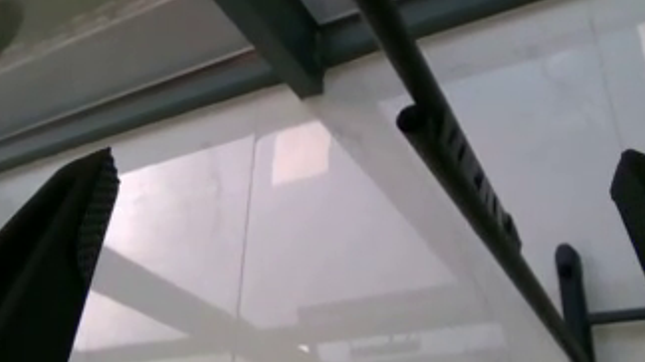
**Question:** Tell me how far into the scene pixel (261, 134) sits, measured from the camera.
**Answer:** 1.49 metres

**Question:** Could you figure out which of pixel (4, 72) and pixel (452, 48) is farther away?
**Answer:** Pixel (4, 72)

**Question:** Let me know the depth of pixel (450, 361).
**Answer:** 1.06 metres

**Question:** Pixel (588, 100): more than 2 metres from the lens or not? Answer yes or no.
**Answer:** No

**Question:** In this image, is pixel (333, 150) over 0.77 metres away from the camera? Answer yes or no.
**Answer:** Yes

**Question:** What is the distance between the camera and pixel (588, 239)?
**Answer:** 1.04 metres

